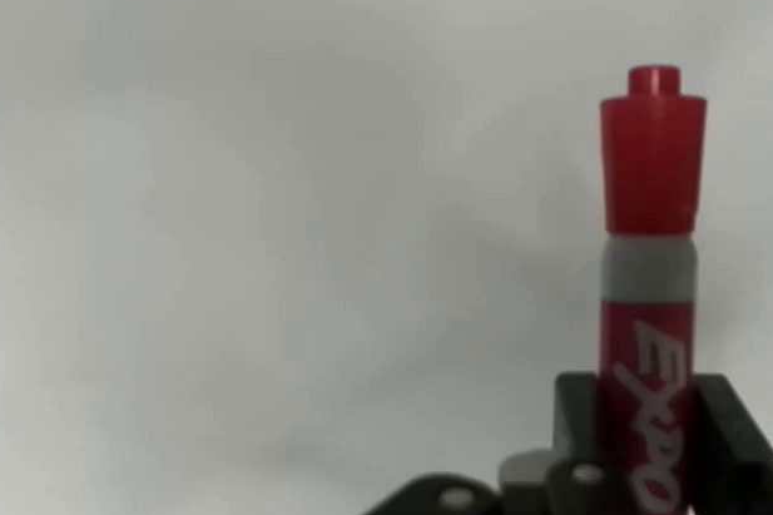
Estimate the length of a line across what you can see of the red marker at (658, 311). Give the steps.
Actual size ≈ 1.6 cm
Edge pixels: (601, 309), (694, 313)
Size in pixels = sqrt((694 - 601)^2 + (313 - 309)^2) = 93 px
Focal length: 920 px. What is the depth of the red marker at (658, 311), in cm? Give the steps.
Depth = focal length * actual size / size in pixels = 920 * 1.6 / 93 = 15.8 cm
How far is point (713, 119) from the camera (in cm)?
27.8
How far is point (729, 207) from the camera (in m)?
0.288
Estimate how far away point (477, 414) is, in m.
0.301
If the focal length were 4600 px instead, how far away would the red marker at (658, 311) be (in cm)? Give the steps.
Depth = focal length * actual size / size in pixels = 4600 * 1.6 / 93 = 79.1 cm
